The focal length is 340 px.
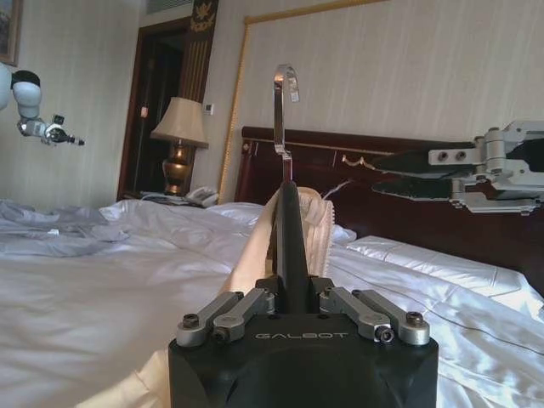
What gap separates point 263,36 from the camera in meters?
2.368

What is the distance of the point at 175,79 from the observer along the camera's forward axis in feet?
11.432

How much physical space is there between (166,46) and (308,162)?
7.694 ft

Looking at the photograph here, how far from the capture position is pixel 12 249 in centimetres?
80.7

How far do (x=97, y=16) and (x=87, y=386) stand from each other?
359.2cm

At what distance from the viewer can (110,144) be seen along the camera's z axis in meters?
3.391

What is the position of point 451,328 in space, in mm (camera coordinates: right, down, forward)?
(389, 264, 728)

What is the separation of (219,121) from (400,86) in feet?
4.525

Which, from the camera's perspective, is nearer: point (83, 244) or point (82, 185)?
point (83, 244)

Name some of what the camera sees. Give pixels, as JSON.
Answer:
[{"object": "black bar", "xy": [288, 246]}]

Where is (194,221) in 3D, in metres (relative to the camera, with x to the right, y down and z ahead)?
(-0.328, 0.055, 1.382)

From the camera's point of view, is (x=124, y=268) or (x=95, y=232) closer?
(x=124, y=268)

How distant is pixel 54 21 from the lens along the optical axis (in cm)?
283.6

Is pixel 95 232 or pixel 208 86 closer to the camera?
pixel 95 232

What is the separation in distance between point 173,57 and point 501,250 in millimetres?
3344

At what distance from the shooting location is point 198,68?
275.2cm

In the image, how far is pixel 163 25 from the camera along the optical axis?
3.098 m

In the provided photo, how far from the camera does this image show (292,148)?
84.25 inches
